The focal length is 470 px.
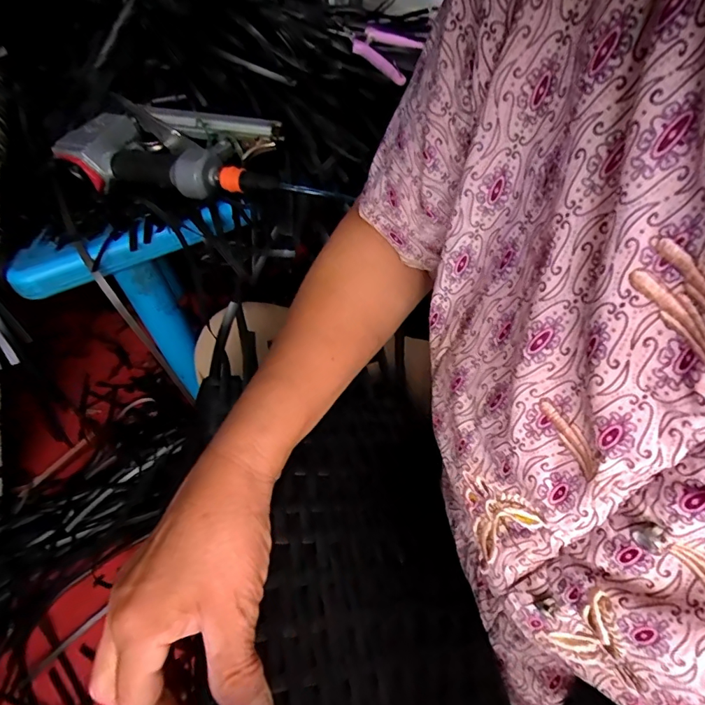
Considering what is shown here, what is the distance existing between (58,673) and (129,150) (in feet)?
2.480

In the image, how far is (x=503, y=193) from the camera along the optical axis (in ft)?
0.732

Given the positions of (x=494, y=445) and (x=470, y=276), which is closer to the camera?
(x=494, y=445)

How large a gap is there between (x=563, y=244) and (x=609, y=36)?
0.224 feet

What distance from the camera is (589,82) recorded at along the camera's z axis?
16.4 centimetres

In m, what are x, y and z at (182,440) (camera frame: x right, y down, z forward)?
(-0.318, 0.164, 0.878)

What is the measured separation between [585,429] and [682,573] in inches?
2.34

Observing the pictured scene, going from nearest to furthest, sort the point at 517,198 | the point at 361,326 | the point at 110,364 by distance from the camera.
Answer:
the point at 517,198 → the point at 361,326 → the point at 110,364

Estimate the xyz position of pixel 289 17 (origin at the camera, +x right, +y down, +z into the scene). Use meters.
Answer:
(-0.079, -0.418, 0.587)

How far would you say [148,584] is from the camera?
22.0 cm

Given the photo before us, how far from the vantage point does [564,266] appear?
18.4 cm

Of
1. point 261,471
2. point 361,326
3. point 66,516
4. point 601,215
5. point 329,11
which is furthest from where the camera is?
point 66,516

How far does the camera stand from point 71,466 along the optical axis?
907 millimetres

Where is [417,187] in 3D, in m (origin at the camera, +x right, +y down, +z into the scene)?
(0.039, -0.099, 0.281)

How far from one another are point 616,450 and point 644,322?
0.164 feet

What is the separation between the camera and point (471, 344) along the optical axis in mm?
252

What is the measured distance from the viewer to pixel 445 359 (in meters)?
0.278

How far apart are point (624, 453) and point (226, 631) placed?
194 millimetres

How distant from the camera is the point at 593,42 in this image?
16.1 cm

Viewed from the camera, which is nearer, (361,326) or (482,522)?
(482,522)

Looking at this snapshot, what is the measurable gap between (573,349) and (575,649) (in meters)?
0.149

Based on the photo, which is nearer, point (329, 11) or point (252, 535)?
point (252, 535)

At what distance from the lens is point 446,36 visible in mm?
218
